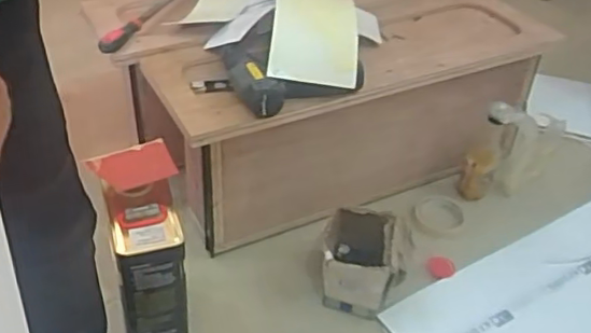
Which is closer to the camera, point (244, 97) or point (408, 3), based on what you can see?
point (244, 97)

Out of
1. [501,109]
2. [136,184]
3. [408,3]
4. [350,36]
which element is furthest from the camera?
[408,3]

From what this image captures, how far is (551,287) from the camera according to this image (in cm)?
117.3

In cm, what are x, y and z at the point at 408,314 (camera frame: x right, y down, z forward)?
(17.6, 23.0, 103.3)

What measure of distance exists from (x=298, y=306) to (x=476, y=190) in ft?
1.30

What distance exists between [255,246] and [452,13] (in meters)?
0.60

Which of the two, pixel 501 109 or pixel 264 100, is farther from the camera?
pixel 501 109

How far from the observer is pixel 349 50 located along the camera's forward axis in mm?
963

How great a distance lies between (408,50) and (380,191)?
9.64 inches

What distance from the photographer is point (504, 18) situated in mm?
1204

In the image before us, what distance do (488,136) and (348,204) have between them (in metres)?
0.28

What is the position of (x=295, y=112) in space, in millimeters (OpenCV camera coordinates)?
(0, -80, 962)

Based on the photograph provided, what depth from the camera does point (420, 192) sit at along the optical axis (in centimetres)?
121.0

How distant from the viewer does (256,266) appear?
1064 millimetres

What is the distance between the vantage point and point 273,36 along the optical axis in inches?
37.29

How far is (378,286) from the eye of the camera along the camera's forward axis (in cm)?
94.7

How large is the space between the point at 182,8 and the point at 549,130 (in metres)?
0.80

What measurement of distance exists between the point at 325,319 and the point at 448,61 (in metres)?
0.46

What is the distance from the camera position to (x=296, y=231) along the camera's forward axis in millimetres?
1091

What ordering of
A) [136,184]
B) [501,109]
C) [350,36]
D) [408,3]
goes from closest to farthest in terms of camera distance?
[136,184] < [350,36] < [501,109] < [408,3]

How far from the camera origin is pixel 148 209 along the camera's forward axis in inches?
32.82

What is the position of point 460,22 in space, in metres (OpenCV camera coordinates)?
(0.316, -0.277, 1.252)
